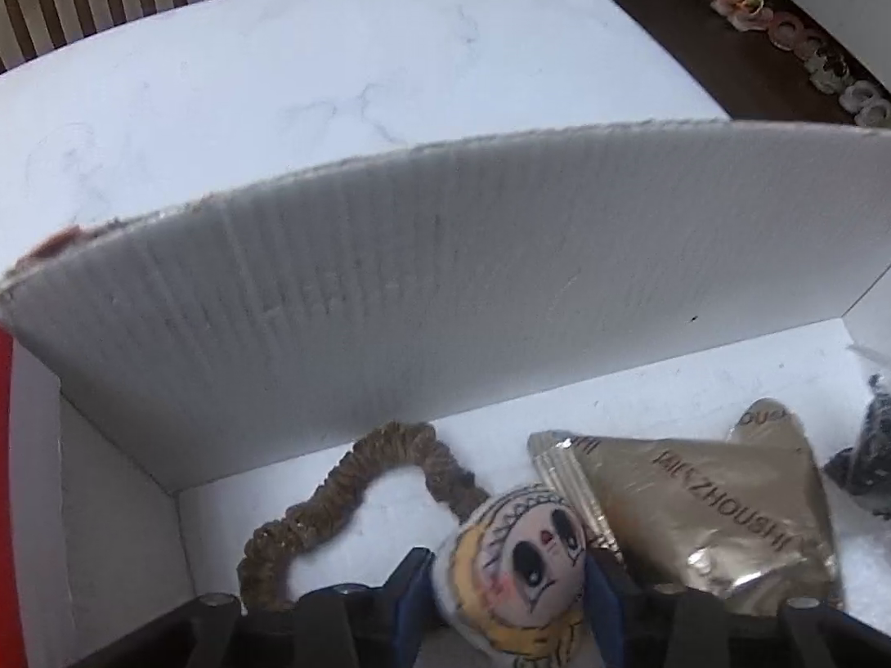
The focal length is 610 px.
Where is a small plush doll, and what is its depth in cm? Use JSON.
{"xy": [508, 578], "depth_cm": 13.6}
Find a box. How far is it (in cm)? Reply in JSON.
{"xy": [167, 378], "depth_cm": 12.3}
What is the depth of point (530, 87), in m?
0.28
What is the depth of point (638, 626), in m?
0.10
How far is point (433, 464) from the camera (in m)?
0.17
